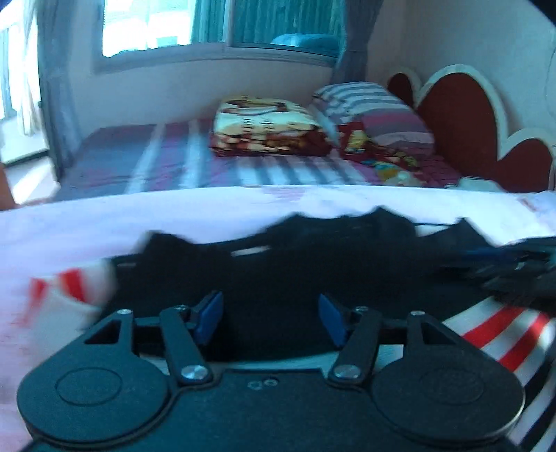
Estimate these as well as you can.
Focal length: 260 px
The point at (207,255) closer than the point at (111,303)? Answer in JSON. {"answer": false}
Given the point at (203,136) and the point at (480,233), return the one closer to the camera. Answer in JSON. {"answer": "point at (480,233)"}
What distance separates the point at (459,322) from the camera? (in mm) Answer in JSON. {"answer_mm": 156}
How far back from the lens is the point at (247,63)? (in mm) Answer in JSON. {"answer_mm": 1302}
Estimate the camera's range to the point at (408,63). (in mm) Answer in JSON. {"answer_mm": 1317}
